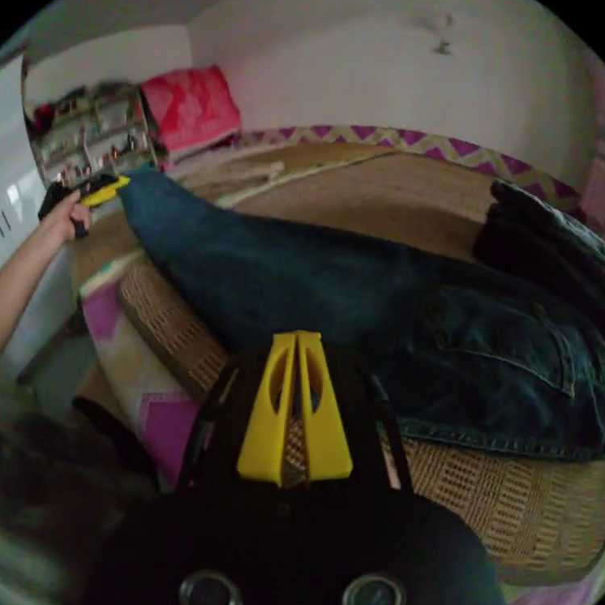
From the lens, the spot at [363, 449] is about 5.9 cm away.
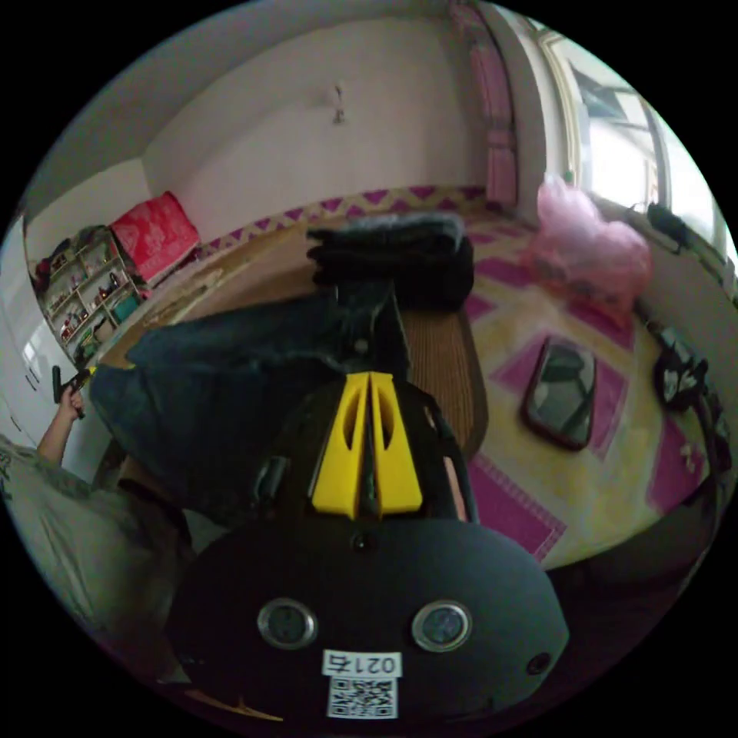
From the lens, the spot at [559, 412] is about 22.2 cm away.
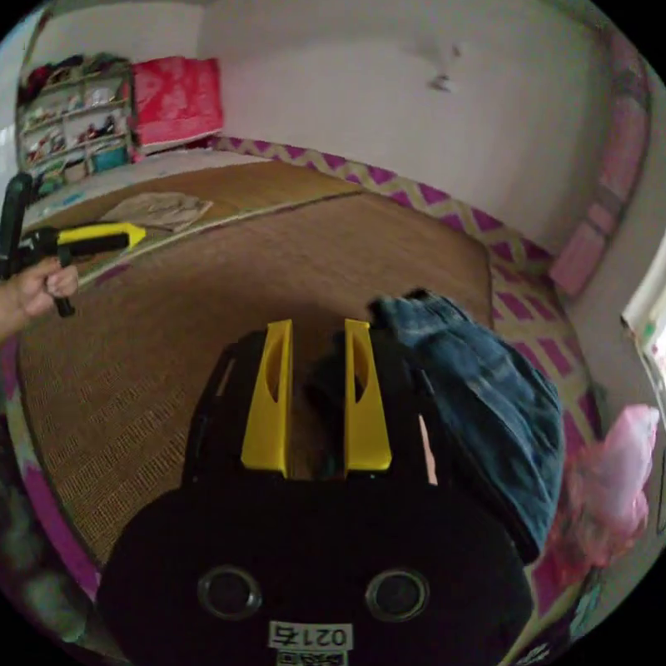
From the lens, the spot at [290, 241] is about 76.2 cm away.
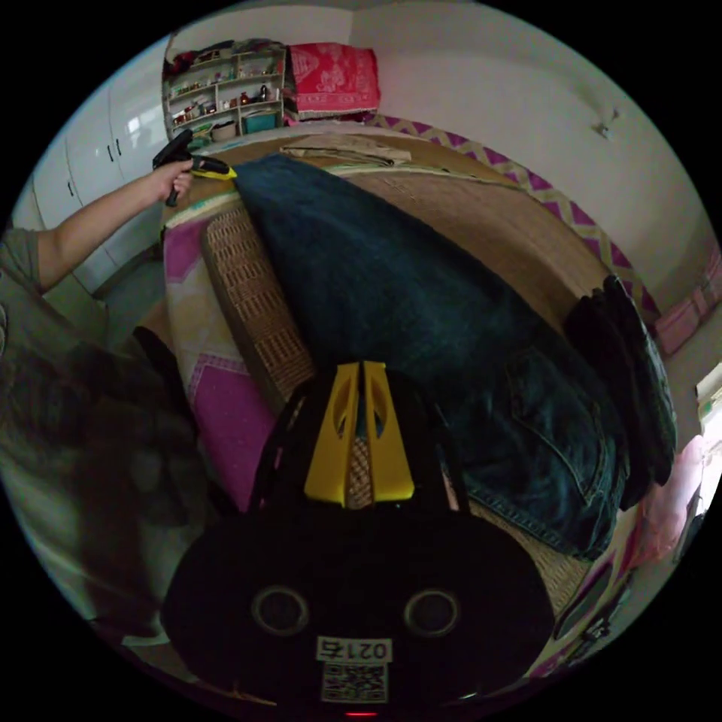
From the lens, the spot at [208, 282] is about 25.9 cm away.
